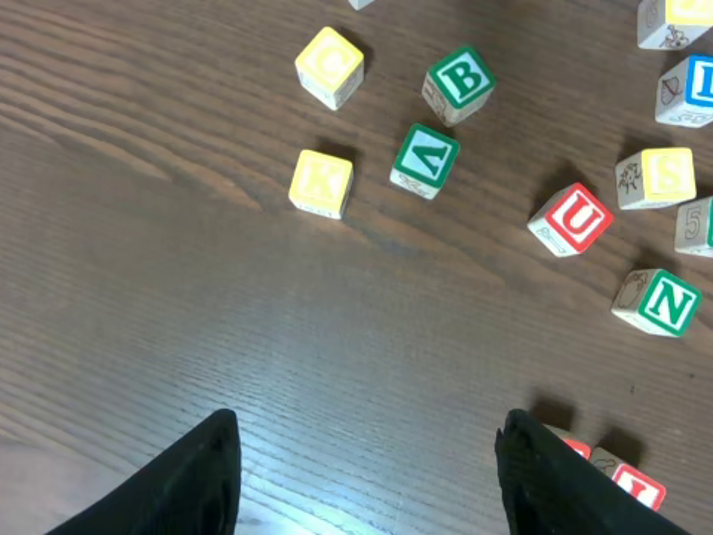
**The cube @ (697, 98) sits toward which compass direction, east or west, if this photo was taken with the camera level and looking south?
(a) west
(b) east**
a

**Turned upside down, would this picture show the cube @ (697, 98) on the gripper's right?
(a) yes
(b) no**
b

